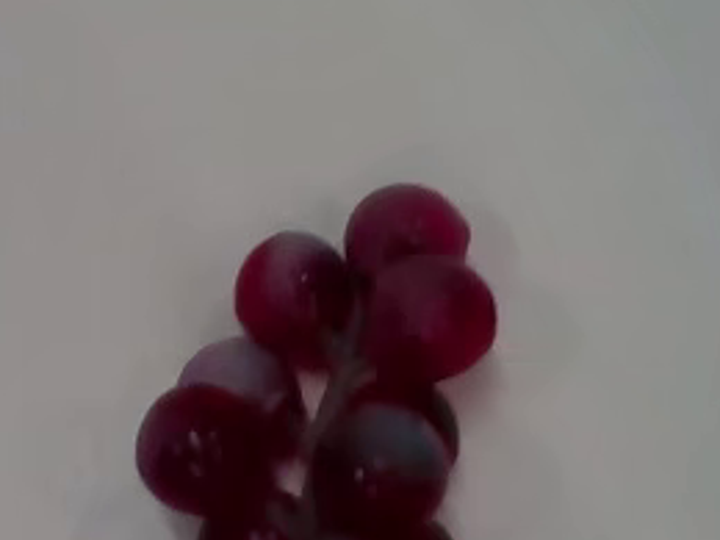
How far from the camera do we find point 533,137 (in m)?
0.254

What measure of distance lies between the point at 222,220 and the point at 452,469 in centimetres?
5.1

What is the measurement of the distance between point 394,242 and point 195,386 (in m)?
0.034

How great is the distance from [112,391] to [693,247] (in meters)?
0.086

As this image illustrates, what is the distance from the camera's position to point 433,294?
221mm

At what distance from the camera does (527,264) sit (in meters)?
0.247

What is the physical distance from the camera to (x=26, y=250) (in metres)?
0.252

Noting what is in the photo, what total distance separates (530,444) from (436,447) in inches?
0.97

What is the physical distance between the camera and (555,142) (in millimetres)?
254

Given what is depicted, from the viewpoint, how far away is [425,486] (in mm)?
212

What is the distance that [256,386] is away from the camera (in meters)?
0.221

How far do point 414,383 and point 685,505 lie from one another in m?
0.042

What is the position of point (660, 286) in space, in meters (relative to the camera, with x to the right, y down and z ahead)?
(0.043, 0.002, 0.244)

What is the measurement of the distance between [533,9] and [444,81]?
18mm

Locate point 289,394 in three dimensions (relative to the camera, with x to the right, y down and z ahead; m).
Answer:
(-0.010, 0.017, 0.227)

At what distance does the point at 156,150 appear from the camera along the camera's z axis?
10.10 inches

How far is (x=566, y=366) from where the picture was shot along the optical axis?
0.241 metres

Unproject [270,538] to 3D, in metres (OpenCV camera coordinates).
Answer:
(-0.012, 0.035, 0.215)
